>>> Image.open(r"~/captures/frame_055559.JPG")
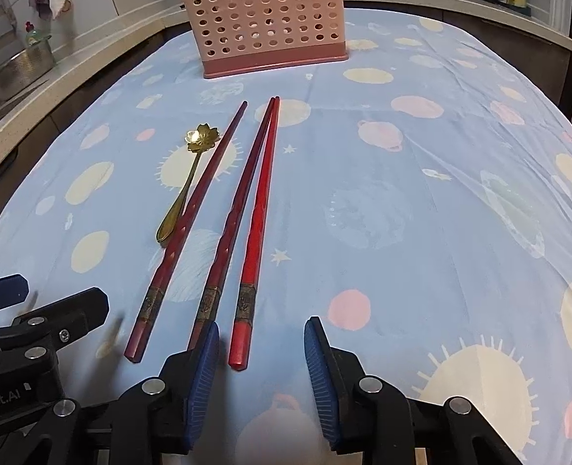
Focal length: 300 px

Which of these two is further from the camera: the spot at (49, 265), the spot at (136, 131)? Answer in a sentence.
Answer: The spot at (136, 131) is more distant.
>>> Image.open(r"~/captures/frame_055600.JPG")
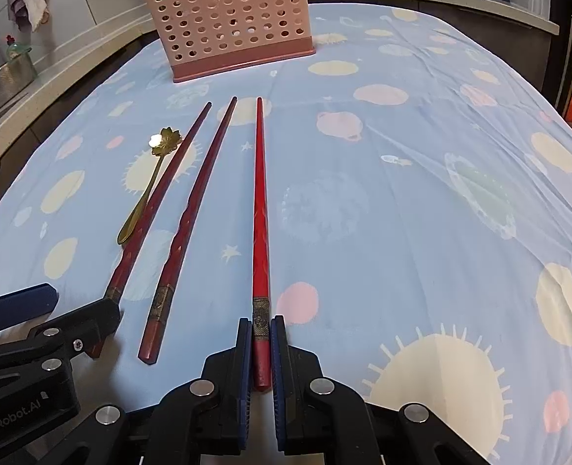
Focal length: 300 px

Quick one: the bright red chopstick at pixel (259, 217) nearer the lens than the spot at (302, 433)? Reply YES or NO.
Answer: NO
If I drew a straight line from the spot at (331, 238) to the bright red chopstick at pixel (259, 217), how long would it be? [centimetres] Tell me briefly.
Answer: Around 4.1 cm, point to point.
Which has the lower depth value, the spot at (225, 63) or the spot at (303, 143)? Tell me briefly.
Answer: Should be the spot at (303, 143).
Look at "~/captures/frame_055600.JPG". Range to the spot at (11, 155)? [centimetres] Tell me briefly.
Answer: 34.7 cm or so.
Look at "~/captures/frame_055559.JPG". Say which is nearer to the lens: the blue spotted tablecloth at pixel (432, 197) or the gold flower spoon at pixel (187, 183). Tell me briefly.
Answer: Going with the blue spotted tablecloth.
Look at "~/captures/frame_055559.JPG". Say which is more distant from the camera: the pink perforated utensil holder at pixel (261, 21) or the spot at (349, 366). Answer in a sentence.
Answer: The pink perforated utensil holder at pixel (261, 21) is the farther one.
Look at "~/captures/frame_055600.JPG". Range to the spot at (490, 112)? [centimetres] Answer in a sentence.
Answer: Its depth is about 22.0 cm.
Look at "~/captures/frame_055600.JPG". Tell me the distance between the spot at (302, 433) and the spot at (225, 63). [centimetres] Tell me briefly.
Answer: Close to 38.0 cm.
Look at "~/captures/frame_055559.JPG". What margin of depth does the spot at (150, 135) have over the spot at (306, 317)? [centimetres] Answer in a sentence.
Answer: It's 13.0 cm farther away.
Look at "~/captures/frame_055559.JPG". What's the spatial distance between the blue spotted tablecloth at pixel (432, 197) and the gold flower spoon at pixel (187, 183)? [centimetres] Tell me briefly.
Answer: Estimated: 16.3 cm.
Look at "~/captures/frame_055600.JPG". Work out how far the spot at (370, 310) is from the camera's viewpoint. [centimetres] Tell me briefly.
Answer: About 12.5 cm.
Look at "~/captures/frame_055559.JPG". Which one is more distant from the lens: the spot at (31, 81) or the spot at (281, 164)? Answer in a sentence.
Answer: The spot at (31, 81) is farther.
